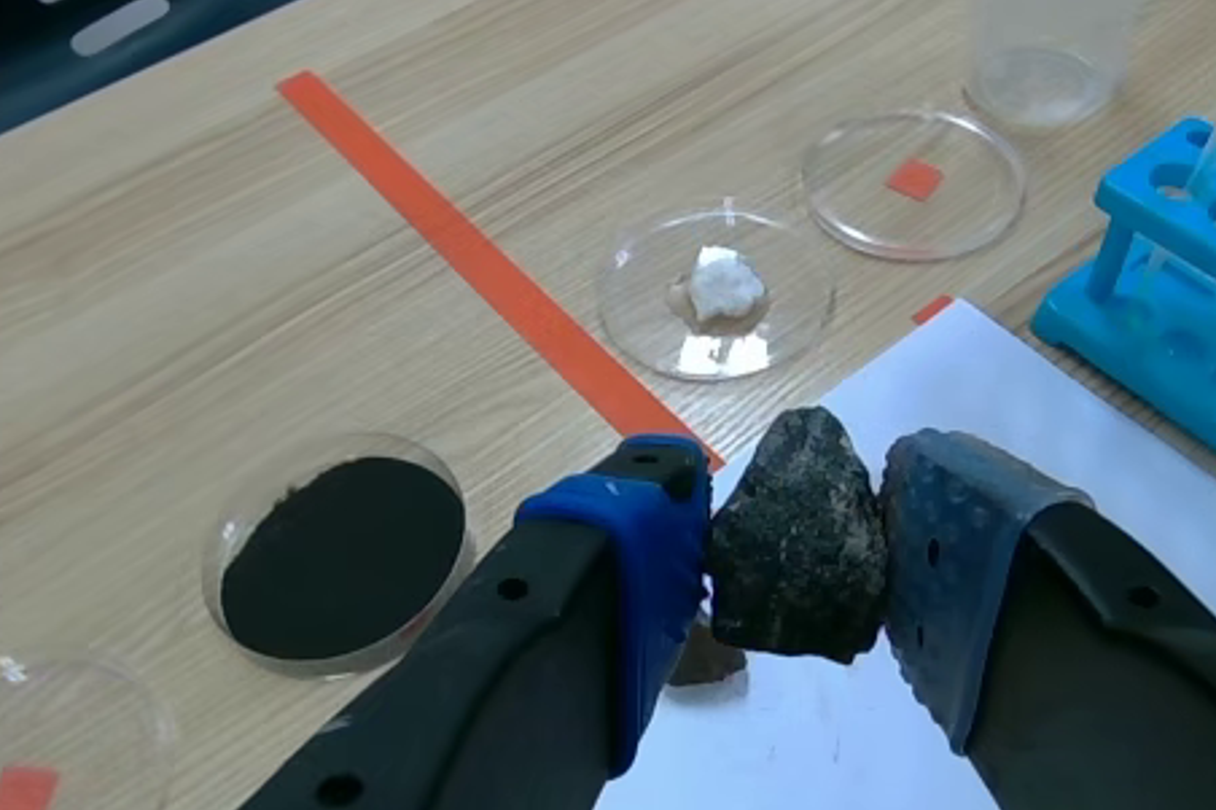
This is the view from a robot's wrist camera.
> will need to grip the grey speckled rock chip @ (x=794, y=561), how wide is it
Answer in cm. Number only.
2.2
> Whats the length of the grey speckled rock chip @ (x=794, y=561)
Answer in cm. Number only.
3.2
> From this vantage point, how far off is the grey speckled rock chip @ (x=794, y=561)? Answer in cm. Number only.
13.2
